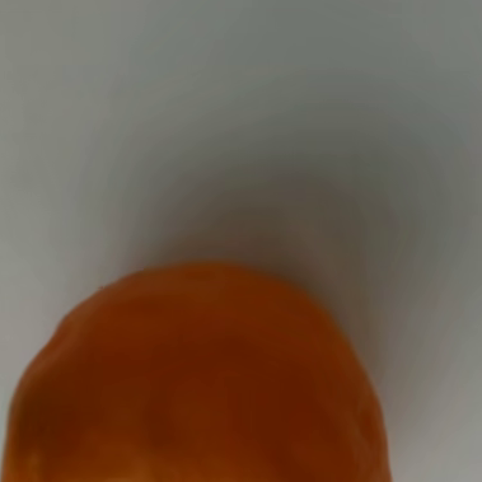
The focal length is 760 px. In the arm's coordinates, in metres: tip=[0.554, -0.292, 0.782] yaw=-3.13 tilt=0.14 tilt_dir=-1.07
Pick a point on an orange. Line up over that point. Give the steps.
Orange: at (192, 398)
Spot straight below the gripper: (252, 409)
Error right in the picture ~ -0.009 m
Error up in the picture ~ 0.003 m
Picture right, in the arm's axes = (cos(yaw), sin(yaw)) = (cos(-3.13), sin(-3.13)) = (-1.000, -0.012)
Picture up, in the arm's axes = (-sin(yaw), cos(yaw)) = (0.012, -1.000)
Move = error right * picture right + error up * picture up = -0.009 * (-1.000, -0.012) + 0.003 * (0.012, -1.000) = (0.009, -0.003) m
New position = tip + move = (0.554, -0.292) + (0.009, -0.003) = (0.563, -0.295) m
Distance to move = sqrt(0.009**2 + (-0.003)**2) = 0.009 m
Already lined up (within 0.02 m)? 0.009 < 0.02, so yes
